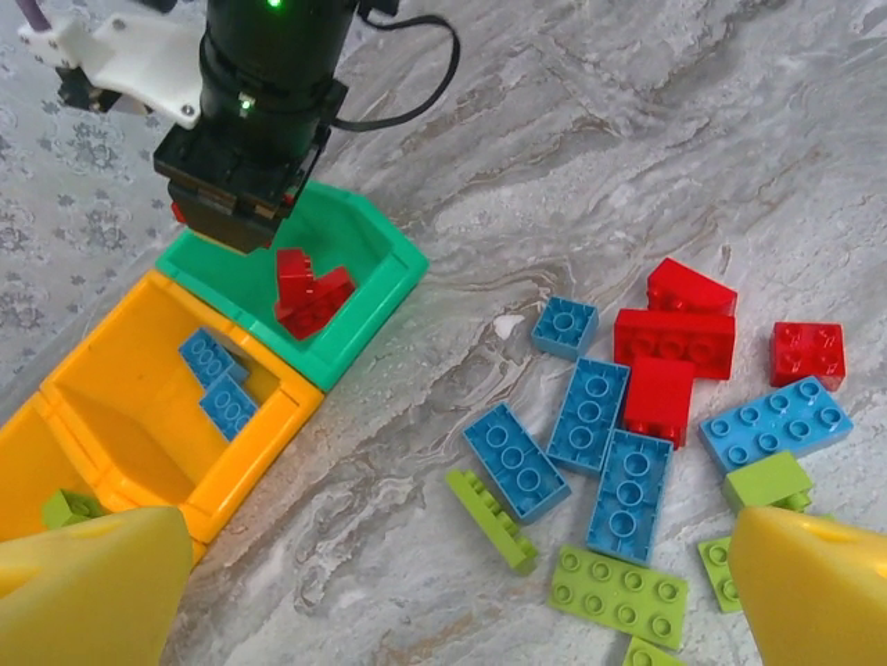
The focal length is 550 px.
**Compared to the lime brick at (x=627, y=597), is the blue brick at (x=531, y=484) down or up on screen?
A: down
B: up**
B

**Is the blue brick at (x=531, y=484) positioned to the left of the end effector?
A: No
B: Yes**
A

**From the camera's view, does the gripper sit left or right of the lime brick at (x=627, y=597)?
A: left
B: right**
A

